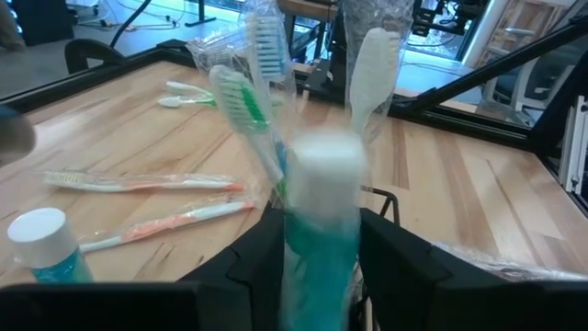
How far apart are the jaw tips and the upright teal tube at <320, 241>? About 1.5cm.
